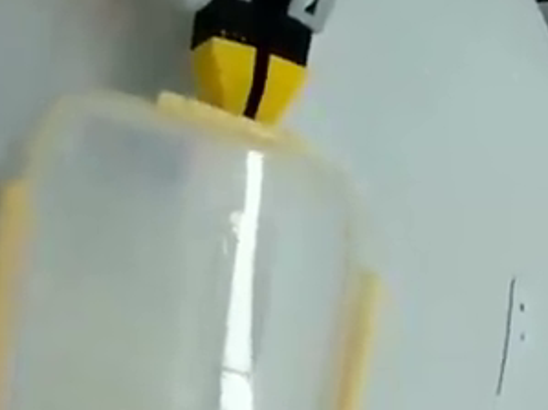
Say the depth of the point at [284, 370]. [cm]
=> 21.6 cm
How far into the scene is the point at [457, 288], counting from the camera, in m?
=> 0.315 m
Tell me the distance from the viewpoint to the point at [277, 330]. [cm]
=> 21.9 cm
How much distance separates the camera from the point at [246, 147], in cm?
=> 23.7 cm
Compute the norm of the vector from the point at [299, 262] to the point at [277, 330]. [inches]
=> 1.7 in
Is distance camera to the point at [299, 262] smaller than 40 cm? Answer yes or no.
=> yes
